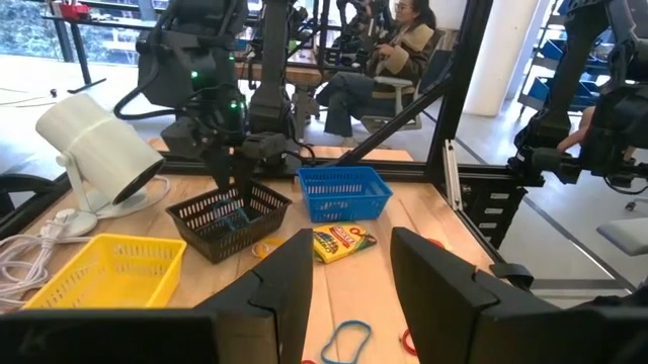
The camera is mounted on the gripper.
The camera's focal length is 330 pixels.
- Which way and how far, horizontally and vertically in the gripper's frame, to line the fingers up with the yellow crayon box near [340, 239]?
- 1.2 centimetres to the right, 20.3 centimetres down
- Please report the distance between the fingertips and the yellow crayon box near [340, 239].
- 41.7 centimetres
